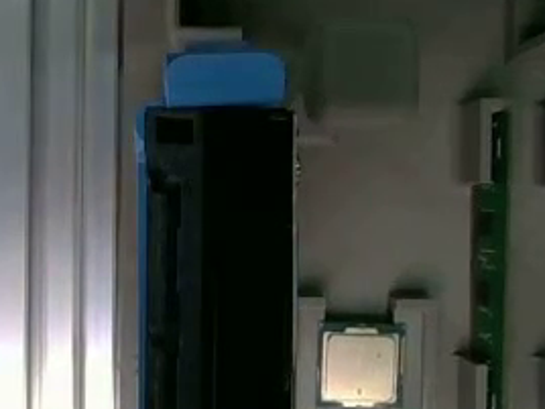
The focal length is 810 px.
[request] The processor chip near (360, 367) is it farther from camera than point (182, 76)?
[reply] Yes.
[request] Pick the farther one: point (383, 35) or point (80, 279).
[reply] That would be point (80, 279).
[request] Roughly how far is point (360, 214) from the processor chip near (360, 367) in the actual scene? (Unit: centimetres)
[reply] Around 6.6cm, point to point.
